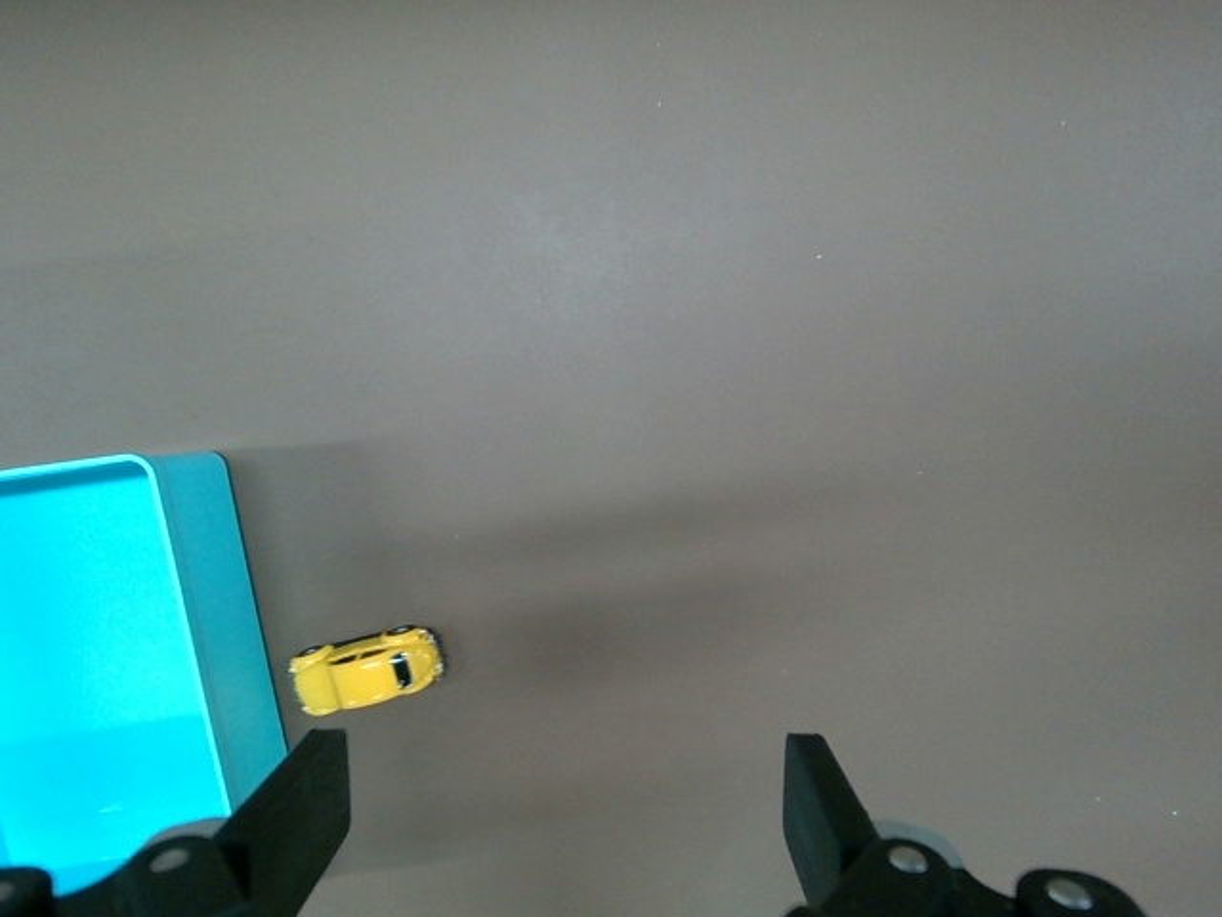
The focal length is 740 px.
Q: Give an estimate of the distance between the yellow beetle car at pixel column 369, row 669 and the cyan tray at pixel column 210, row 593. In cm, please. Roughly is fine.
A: 12 cm
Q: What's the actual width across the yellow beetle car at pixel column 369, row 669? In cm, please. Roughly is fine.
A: 5 cm
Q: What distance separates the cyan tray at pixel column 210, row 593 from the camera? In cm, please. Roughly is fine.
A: 48 cm
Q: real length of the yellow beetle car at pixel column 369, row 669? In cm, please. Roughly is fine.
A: 11 cm
